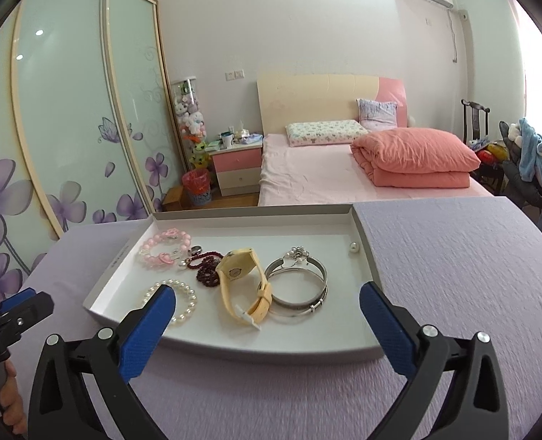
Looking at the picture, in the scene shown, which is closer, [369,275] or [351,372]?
[351,372]

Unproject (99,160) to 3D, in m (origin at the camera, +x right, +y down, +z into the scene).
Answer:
(-1.044, -0.365, 1.020)

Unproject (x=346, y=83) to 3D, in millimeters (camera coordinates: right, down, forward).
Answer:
(714, -1283, 1710)

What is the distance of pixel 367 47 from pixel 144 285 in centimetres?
245.5

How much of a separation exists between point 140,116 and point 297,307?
1.832 metres

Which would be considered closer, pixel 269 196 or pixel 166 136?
pixel 269 196

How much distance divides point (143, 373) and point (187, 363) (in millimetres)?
51

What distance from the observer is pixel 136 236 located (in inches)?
11.87

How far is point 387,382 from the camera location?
128 millimetres

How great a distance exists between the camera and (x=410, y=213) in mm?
319

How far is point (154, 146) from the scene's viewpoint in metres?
1.636

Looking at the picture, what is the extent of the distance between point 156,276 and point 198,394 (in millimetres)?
173

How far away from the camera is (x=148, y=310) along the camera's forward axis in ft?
0.259

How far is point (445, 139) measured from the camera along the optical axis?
0.885 meters

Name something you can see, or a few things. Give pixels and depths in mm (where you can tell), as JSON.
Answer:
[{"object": "white pearl bracelet", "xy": [185, 306]}, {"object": "pink bead bracelet", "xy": [162, 249]}, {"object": "pink bed", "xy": [322, 175], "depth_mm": 1189}, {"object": "lilac cloth table", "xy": [448, 275], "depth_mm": 202}, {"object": "shallow white box", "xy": [367, 247], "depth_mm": 229}, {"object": "yellow watch", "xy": [245, 286], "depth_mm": 240}]

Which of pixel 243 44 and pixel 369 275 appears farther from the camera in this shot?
pixel 243 44

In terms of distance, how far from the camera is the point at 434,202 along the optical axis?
1.095ft

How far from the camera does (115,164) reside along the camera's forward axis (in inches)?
46.18
